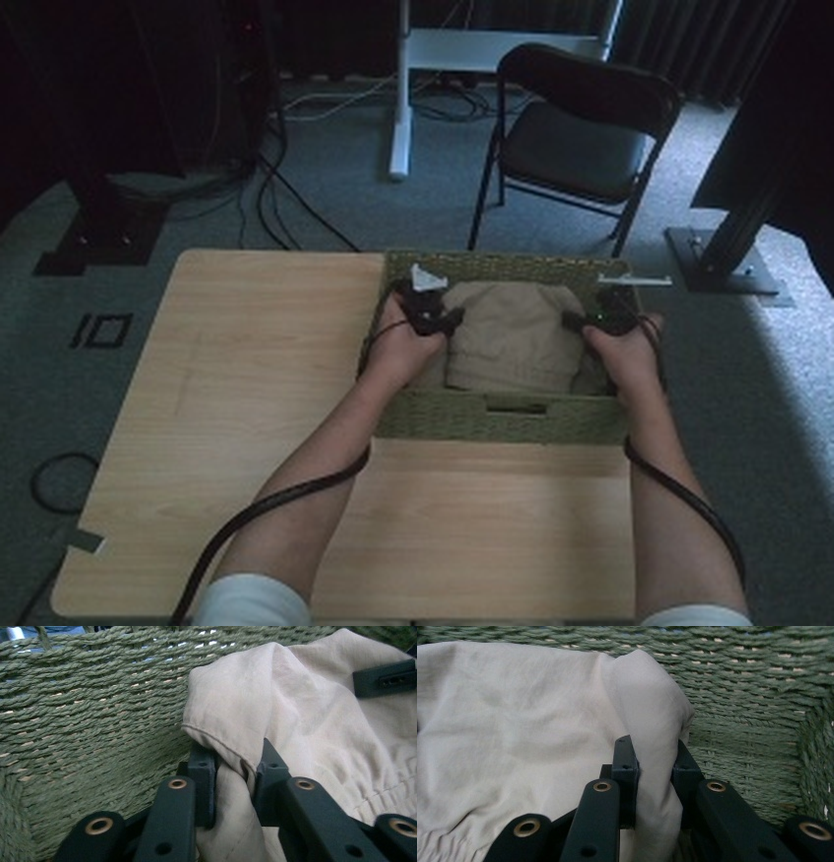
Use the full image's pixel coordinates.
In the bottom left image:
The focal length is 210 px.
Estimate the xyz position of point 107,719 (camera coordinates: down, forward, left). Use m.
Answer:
(-0.020, 0.164, 0.078)

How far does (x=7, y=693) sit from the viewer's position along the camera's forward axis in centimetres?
11.5

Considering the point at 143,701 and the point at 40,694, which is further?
the point at 143,701

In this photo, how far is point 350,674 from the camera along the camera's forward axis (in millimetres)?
185

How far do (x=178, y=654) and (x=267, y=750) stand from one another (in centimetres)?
11.1

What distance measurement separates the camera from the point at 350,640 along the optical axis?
17.9 centimetres

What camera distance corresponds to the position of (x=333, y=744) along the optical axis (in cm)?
16.6

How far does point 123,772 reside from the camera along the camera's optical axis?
0.595 feet

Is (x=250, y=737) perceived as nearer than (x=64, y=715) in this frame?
Yes

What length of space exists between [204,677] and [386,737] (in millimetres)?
185

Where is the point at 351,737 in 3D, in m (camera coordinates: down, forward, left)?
(-0.005, 0.173, -0.117)

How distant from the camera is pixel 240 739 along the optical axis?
0.287ft

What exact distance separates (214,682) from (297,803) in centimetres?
6.1

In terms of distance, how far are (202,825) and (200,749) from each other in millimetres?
31

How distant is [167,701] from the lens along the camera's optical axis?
0.620ft

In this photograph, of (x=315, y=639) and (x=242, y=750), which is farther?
(x=315, y=639)

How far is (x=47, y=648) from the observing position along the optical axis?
0.112 metres

